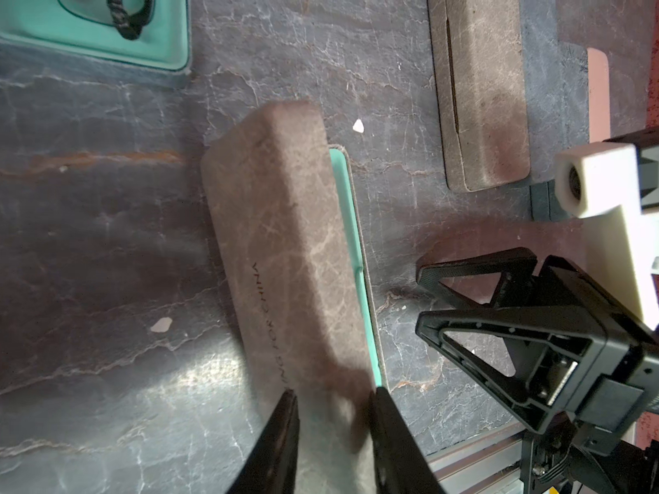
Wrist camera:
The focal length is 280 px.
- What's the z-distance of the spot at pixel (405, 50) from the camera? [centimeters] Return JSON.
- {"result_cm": 20.5}
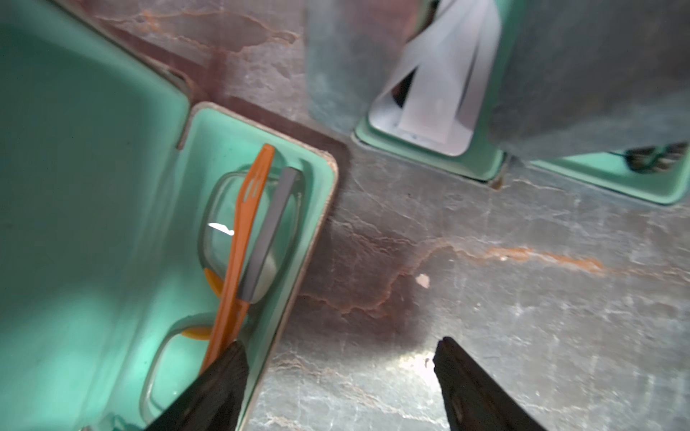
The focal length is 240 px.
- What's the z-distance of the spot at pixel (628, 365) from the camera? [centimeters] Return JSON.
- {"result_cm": 11.2}
